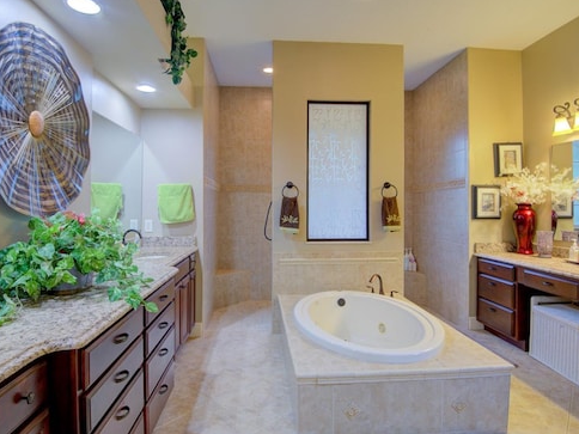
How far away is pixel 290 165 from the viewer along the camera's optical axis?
10.7 feet

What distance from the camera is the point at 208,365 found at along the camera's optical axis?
2621 millimetres

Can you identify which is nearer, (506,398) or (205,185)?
(506,398)

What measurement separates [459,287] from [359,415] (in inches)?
93.6

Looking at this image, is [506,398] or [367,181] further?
[367,181]

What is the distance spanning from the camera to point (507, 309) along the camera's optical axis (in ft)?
10.0

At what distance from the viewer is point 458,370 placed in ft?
5.87

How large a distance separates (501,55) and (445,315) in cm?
299

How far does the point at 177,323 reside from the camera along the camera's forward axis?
2.53 meters

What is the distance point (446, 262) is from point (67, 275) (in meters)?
3.78

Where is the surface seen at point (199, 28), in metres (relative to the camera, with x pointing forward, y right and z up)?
(2.96, -0.86, 1.80)

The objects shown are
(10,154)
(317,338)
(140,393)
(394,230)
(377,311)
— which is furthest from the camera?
(394,230)

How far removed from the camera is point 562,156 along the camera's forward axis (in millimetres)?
3088

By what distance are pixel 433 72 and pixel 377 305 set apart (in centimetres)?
313

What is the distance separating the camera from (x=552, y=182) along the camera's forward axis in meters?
3.11

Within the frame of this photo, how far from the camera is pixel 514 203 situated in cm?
342

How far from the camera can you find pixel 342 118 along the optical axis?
3352mm

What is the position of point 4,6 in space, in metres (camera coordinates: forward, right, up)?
(1.36, -1.27, 0.93)

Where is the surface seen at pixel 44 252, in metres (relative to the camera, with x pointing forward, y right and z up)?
(1.26, -0.99, -0.14)

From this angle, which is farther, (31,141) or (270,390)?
(270,390)

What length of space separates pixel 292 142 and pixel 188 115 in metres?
1.09

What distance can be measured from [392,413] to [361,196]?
207 cm

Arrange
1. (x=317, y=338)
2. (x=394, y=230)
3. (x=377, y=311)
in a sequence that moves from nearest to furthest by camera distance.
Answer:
(x=317, y=338) < (x=377, y=311) < (x=394, y=230)
